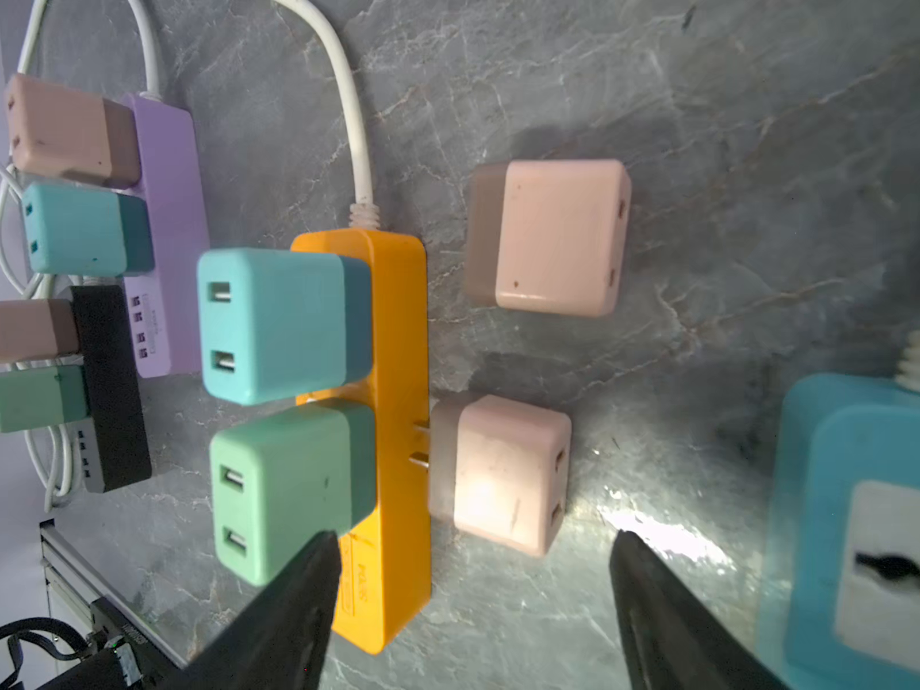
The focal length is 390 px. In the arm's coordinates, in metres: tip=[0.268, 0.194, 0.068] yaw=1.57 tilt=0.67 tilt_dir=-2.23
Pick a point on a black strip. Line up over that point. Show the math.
Black strip: pixel (110, 388)
Where the gripper would land: (520, 499)
Error right in the image: about -0.369 m
Error up in the image: about -0.011 m, after correcting for the viewing angle (in raw pixels, the point is above the landing spot)
Image right, in the arm's axes = (cos(yaw), sin(yaw)) = (cos(1.57), sin(1.57)) = (0.001, 1.000)
Image up, in the arm's axes = (-sin(yaw), cos(yaw)) = (-1.000, 0.001)
Move = error right * image right + error up * image up = -0.369 * (0.001, 1.000) + (-0.011) * (-1.000, 0.001) = (0.011, -0.369) m
Goal = tip + move = (0.268, 0.194) + (0.011, -0.369) = (0.279, -0.175) m
Distance to move = sqrt(0.011^2 + (-0.369)^2) = 0.369 m
Lined up to begin with (within 0.02 m)? 0.369 >= 0.02, so no
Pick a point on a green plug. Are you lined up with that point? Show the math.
Green plug: pixel (286, 483)
Where the gripper would land: (520, 499)
Error right in the image: about -0.055 m
Error up in the image: about 0.008 m
Image right, in the arm's axes = (cos(yaw), sin(yaw)) = (cos(1.57), sin(1.57)) = (0.001, 1.000)
Image up, in the arm's axes = (-sin(yaw), cos(yaw)) = (-1.000, 0.001)
Move = error right * image right + error up * image up = -0.055 * (0.001, 1.000) + 0.008 * (-1.000, 0.001) = (-0.008, -0.055) m
Goal = tip + move = (0.268, 0.194) + (-0.008, -0.055) = (0.260, 0.139) m
Distance to move = sqrt((-0.008)^2 + (-0.055)^2) = 0.056 m
Lined up (within 0.02 m)? 0.056 >= 0.02, so no
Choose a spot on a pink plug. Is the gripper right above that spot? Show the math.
Pink plug: pixel (504, 472)
Where the gripper would land: (520, 499)
Error right in the image: about -0.005 m
Error up in the image: about 0.007 m
Image right, in the arm's axes = (cos(yaw), sin(yaw)) = (cos(1.57), sin(1.57)) = (0.001, 1.000)
Image up, in the arm's axes = (-sin(yaw), cos(yaw)) = (-1.000, 0.001)
Move = error right * image right + error up * image up = -0.005 * (0.001, 1.000) + 0.007 * (-1.000, 0.001) = (-0.007, -0.005) m
Goal = tip + move = (0.268, 0.194) + (-0.007, -0.005) = (0.261, 0.189) m
Distance to move = sqrt((-0.007)^2 + (-0.005)^2) = 0.009 m
Lined up (within 0.02 m)? 0.009 < 0.02, so yes
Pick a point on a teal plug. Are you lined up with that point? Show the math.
Teal plug: pixel (274, 322)
Where the gripper would land: (520, 499)
Error right in the image: about -0.055 m
Error up in the image: about 0.052 m
Image right, in the arm's axes = (cos(yaw), sin(yaw)) = (cos(1.57), sin(1.57)) = (0.001, 1.000)
Image up, in the arm's axes = (-sin(yaw), cos(yaw)) = (-1.000, 0.001)
Move = error right * image right + error up * image up = -0.055 * (0.001, 1.000) + 0.052 * (-1.000, 0.001) = (-0.052, -0.055) m
Goal = tip + move = (0.268, 0.194) + (-0.052, -0.055) = (0.216, 0.139) m
Distance to move = sqrt((-0.052)^2 + (-0.055)^2) = 0.076 m
Lined up (within 0.02 m)? 0.076 >= 0.02, so no
